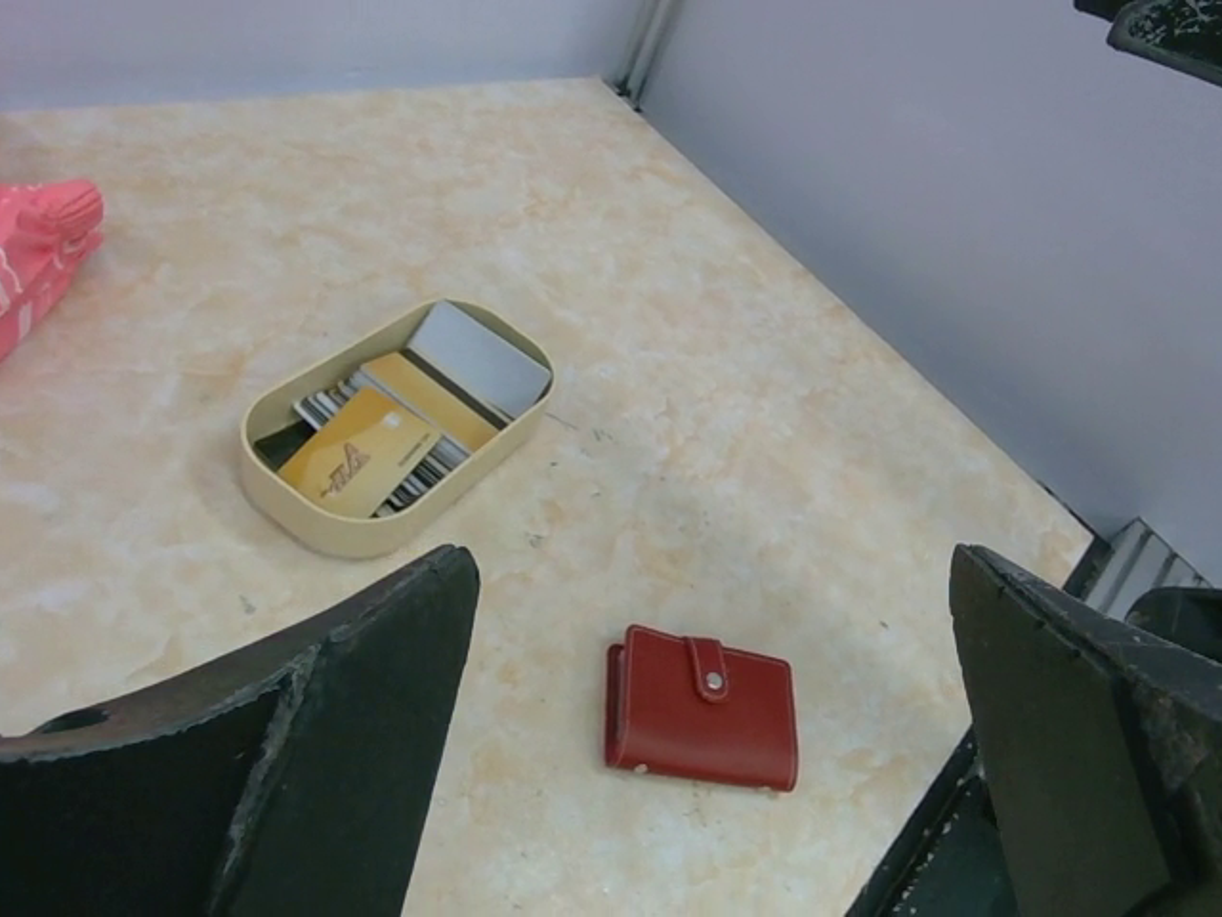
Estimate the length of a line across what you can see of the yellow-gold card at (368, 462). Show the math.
Physical size ≈ 5.3 cm
Endpoints: (326, 423), (395, 486)
Apparent size = √((395 − 326)² + (486 − 423)²) = 93 px
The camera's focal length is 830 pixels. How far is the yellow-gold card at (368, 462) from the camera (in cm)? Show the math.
Distance from the camera = focal length × physical size ÷ apparent size = 830 × 5.3 ÷ 93 = 47.3 cm
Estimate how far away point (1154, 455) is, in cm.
76.6
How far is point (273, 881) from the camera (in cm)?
8.1
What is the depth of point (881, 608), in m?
0.58
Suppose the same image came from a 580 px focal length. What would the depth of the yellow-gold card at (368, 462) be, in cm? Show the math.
Distance from the camera = focal length × physical size ÷ apparent size = 580 × 5.3 ÷ 93 = 33.1 cm
